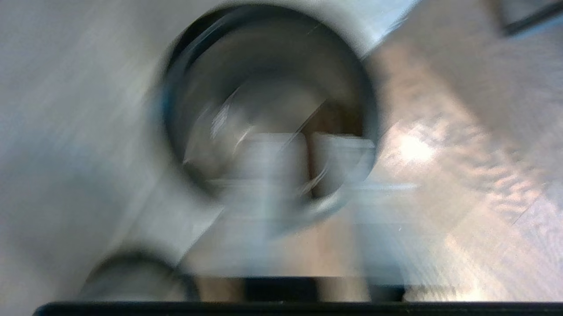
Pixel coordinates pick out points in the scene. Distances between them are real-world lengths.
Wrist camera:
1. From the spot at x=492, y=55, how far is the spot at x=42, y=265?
992 millimeters.
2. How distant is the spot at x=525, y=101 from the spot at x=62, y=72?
933 millimeters.
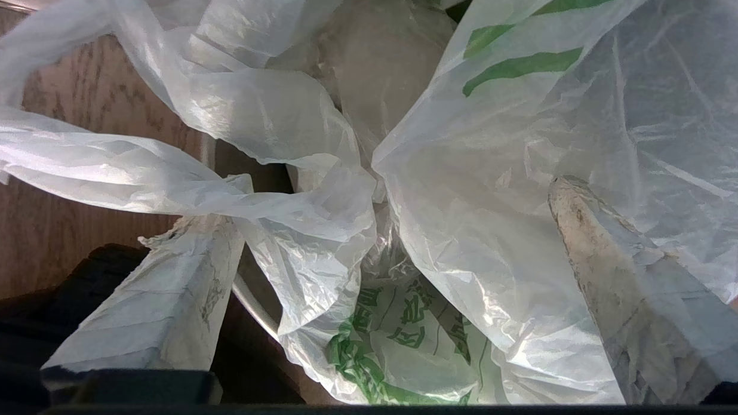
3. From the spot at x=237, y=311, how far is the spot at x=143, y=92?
299 millimeters.
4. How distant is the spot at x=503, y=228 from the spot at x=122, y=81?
452 millimeters.
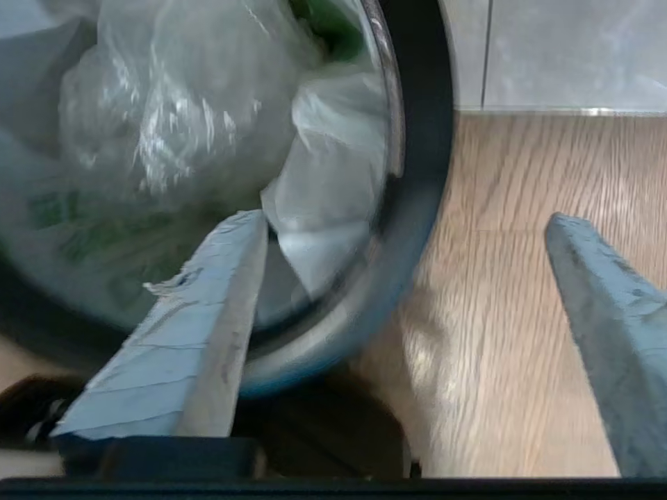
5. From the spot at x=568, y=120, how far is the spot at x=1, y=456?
585 millimeters.
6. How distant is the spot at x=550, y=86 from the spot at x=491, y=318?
280 millimeters.
